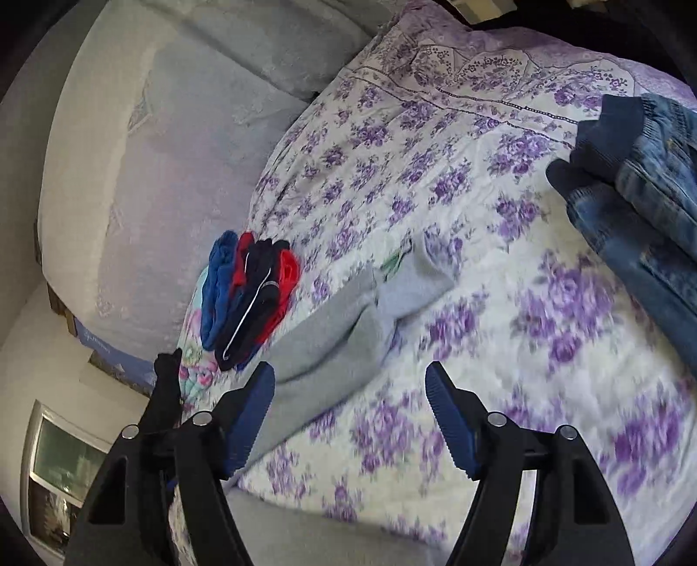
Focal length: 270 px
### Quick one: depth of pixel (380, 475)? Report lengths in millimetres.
174

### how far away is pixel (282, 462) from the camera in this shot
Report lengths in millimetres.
275

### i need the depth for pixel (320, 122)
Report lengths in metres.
0.528

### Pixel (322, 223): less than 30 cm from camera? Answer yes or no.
No

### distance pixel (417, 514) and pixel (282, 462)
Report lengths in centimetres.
20.0

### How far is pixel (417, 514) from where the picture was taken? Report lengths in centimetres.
13.2

